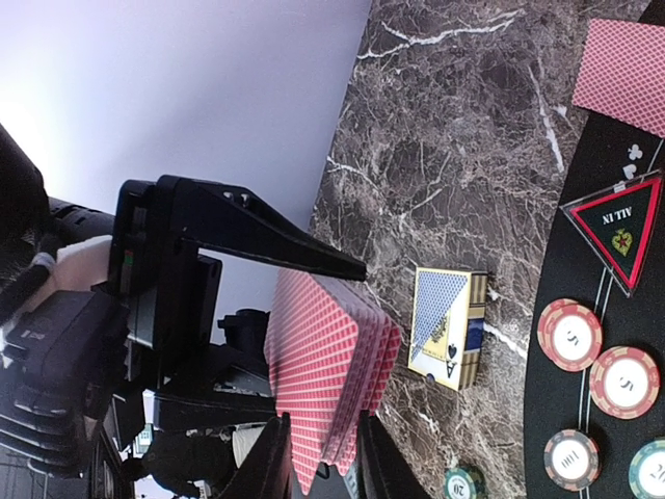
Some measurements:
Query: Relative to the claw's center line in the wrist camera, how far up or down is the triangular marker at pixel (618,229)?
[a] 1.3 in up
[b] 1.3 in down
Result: a
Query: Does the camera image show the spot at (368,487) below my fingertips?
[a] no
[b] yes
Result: b
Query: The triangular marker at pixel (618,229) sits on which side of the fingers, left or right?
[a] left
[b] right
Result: b
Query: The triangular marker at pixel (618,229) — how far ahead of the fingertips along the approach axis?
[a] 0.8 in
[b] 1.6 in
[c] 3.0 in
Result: c
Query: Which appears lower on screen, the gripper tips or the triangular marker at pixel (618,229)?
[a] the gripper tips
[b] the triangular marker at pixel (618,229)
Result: a
